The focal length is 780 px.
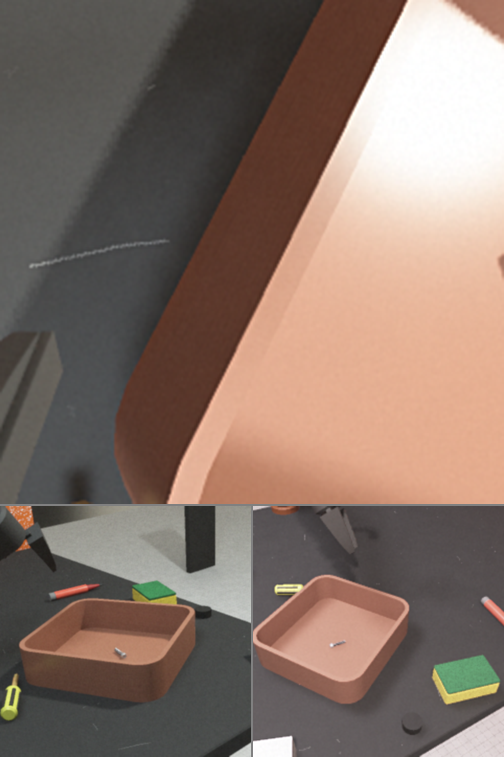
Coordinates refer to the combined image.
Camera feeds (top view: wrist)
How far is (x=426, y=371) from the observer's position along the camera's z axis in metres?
0.30

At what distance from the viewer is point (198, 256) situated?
0.834 ft

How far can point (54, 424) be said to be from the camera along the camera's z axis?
253 mm

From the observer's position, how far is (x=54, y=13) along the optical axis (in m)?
0.23

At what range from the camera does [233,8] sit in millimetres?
248

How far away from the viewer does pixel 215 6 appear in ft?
0.81

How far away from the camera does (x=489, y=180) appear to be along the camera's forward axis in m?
0.29

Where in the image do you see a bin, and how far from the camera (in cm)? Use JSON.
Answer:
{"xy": [420, 351], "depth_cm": 29.4}
